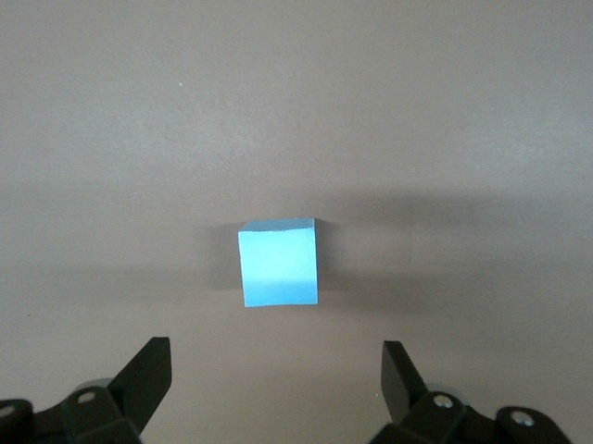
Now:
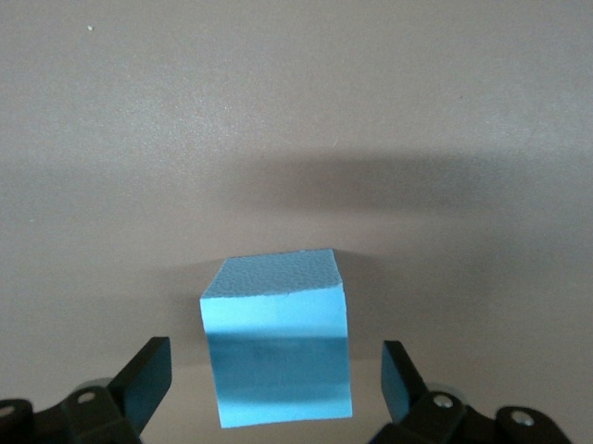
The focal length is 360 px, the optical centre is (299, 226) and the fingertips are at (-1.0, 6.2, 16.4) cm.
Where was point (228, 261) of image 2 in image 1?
[251, 222]
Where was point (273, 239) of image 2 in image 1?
[279, 210]
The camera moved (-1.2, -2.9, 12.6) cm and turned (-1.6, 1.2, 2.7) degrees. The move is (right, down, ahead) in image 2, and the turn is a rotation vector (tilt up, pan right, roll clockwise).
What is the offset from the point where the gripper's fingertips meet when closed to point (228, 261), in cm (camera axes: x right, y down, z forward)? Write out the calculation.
In image 1: (251, 222)
Lens distortion: small
Corrected for the turn = (251, 222) rotated by (1.6, -1.2, -2.7) degrees = (243, 214)
Parallax in y = 214 - 261 = -47 px
Pixels from centre = 214 - 226 = -12 px
Depth = (focal length * move down - pixels from centre * move ahead) / parallax = (360 * (-2.9) - (-12) * 12.6) / (-47) = (-1044 - (-151.2)) / (-47) = -892.8 / (-47) = 19.0 cm
Right of the camera = (x - centre x) * depth / focal length = (228 - 299) * 19.0 / 360 = -3.7 cm
Down from the camera = (y - centre y) * depth / focal length = (261 - 226) * 19.0 / 360 = 1.8 cm
Offset = (right, down, depth) - fingertips = (-3.7, 1.8, 19.0) - (-1.0, 6.2, 16.4) = (-2.7, -4.4, 2.6) cm
Would closing now pinch that exact spot? no
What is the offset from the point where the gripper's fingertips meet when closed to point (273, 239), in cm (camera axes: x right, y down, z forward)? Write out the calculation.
In image 1: (279, 210)
Lens distortion: small
Corrected for the turn = (279, 210) rotated by (1.6, -1.2, -2.7) degrees = (270, 201)
Parallax in y = 201 - 239 = -38 px
Pixels from centre = 201 - 226 = -25 px
Depth = (focal length * move down - pixels from centre * move ahead) / parallax = (360 * (-2.9) - (-25) * 12.6) / (-38) = (-1044 - (-315)) / (-38) = -729 / (-38) = 19.2 cm
Right of the camera = (x - centre x) * depth / focal length = (273 - 299) * 19.2 / 360 = -1.4 cm
Down from the camera = (y - centre y) * depth / focal length = (239 - 226) * 19.2 / 360 = 0.7 cm
Offset = (right, down, depth) - fingertips = (-1.4, 0.7, 19.2) - (-1.0, 6.2, 16.4) = (-0.4, -5.5, 2.8) cm
Would closing now pinch that exact spot? no
